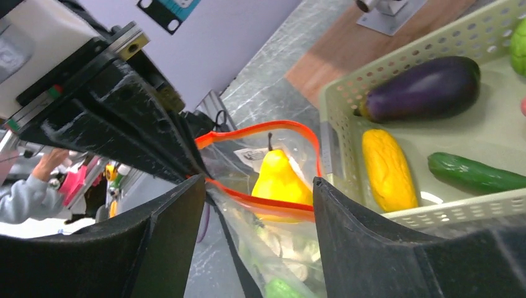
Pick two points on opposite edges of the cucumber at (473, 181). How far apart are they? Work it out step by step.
Actual span ≈ 3.3 cm
Edges: (470, 192), (479, 162)
Apparent span = sqrt((479 - 470)^2 + (192 - 162)^2) = 31 px
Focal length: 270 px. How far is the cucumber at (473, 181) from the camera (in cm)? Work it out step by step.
Depth = focal length * actual span / apparent span = 270 * 3.3 / 31 = 28.7 cm
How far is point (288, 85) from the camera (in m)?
0.599
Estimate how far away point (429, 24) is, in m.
0.413
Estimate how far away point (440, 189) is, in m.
0.311
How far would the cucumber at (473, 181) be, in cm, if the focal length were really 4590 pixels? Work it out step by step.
Depth = focal length * actual span / apparent span = 4590 * 3.3 / 31 = 488.6 cm
